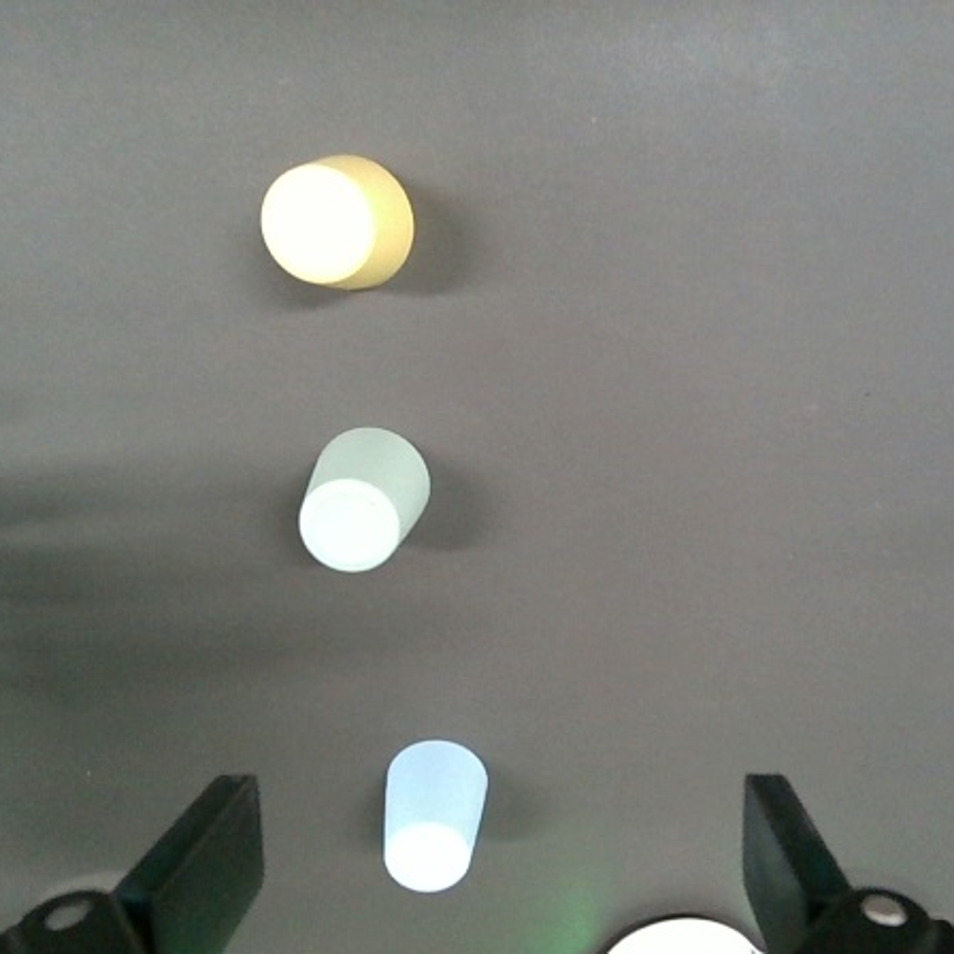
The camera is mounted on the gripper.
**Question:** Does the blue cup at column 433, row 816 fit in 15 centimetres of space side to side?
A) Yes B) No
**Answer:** A) Yes

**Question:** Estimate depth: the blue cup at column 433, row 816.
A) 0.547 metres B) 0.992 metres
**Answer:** A) 0.547 metres

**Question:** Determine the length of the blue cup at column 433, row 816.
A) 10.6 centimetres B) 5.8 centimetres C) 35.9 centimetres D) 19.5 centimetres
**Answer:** A) 10.6 centimetres

